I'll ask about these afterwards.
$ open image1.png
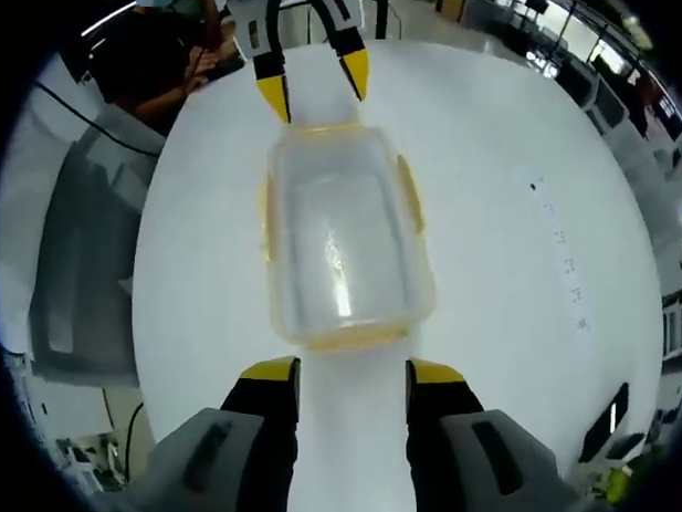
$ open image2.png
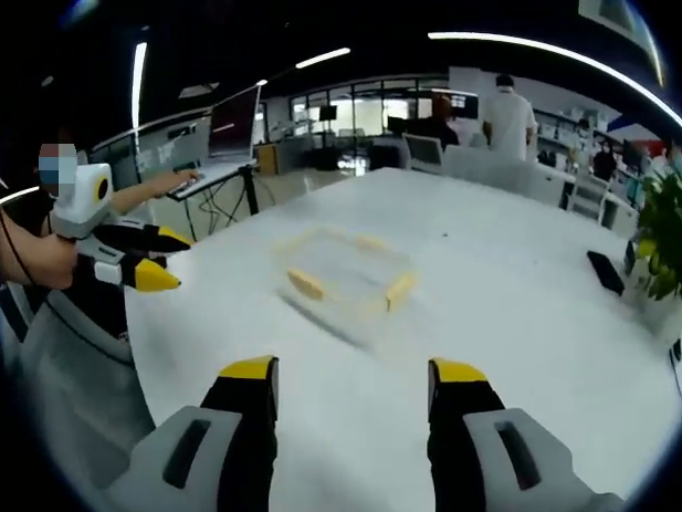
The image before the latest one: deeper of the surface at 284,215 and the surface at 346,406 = surface at 284,215
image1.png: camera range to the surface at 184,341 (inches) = 8
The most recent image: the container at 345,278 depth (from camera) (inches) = 15
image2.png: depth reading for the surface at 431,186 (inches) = 32
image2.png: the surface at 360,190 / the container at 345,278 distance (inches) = 19
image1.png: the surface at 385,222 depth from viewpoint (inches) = 9
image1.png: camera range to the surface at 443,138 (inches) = 11
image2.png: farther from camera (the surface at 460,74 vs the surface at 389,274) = surface at 460,74
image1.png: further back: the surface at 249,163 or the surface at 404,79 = surface at 404,79
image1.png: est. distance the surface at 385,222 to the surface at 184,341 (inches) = 10
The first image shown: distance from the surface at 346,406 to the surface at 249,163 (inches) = 12
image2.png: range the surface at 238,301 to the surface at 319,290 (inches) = 7
